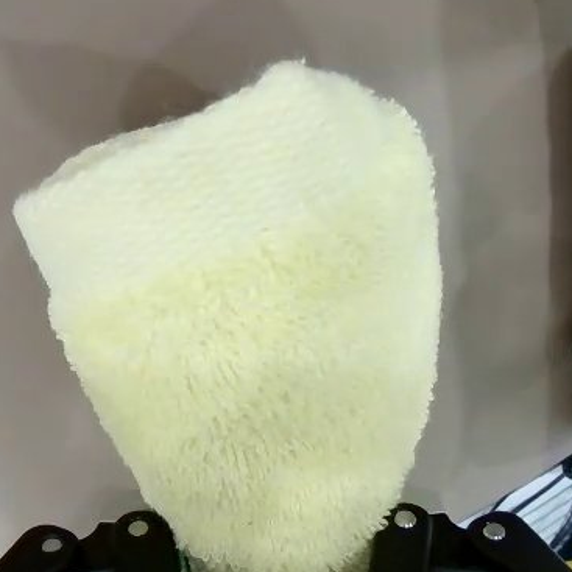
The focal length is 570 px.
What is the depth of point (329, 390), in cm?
9.7
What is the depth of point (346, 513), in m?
0.104
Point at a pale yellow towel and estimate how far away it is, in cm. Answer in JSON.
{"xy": [250, 368], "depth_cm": 9.3}
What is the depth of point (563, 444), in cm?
26.4
